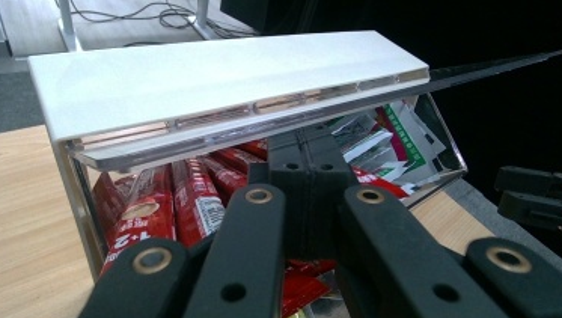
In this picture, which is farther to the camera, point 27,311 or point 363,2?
point 363,2

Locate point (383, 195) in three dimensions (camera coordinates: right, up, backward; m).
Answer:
(0.025, -0.009, -0.079)

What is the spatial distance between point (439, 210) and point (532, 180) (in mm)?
256

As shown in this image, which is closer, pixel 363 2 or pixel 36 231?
pixel 36 231

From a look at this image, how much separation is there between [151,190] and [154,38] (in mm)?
1990

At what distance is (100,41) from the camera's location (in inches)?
67.96

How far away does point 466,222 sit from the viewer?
1.772 feet

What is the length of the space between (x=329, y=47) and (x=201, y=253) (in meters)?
0.218

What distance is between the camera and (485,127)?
113.2 centimetres

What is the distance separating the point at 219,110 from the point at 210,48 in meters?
0.059

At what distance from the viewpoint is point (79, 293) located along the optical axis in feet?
1.026

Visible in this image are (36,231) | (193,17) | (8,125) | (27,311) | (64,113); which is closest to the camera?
(64,113)

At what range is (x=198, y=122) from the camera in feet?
0.517

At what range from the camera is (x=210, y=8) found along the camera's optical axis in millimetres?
2332

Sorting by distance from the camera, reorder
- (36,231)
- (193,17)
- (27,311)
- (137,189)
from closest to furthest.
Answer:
(137,189), (27,311), (36,231), (193,17)

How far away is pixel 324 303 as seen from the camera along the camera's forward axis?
0.302m

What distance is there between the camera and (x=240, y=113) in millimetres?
174

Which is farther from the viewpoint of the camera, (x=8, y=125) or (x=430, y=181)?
(x=8, y=125)

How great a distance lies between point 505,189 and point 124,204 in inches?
12.57

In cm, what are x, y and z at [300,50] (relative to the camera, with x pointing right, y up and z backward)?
(1.4, 7.8, -23.4)

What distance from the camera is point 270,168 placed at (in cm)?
9.1

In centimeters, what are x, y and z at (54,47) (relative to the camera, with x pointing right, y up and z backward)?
(-112.3, 55.4, -157.6)

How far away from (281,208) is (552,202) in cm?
29.4
